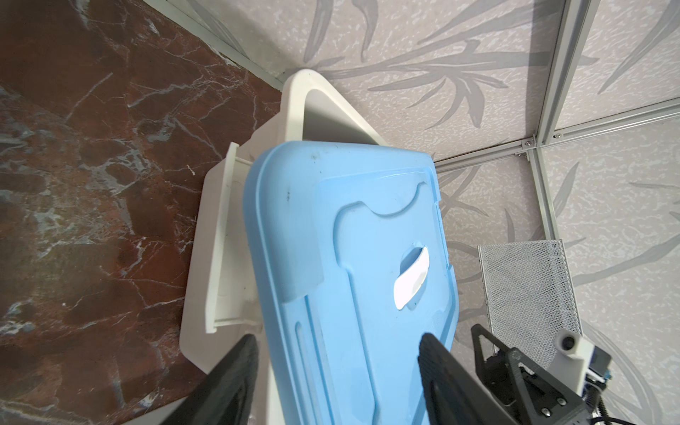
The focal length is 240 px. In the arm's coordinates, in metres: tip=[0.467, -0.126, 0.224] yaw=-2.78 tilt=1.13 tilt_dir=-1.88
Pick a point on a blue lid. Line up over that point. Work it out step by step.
Blue lid: pixel (341, 204)
Spot straight below the gripper: (282, 341)
Gap right in the image ≈ 0.042 m
Gap up in the image ≈ 0.074 m
Image right, in the arm's axes = (cos(yaw), sin(yaw)) = (cos(-2.78), sin(-2.78)) = (-0.935, -0.354)
Image up, in the arm's axes = (-sin(yaw), cos(yaw)) = (0.354, -0.935)
Move = gap right × image right + gap up × image up = 0.042 × (-0.935, -0.354) + 0.074 × (0.354, -0.935) = (-0.013, -0.084) m
Goal = tip + move = (0.467, -0.126) + (-0.013, -0.084) = (0.454, -0.210) m
Length of the move = √((-0.013)² + (-0.084)²) = 0.085 m
Lined up already (within 0.02 m)? 0.085 ≥ 0.02, so no
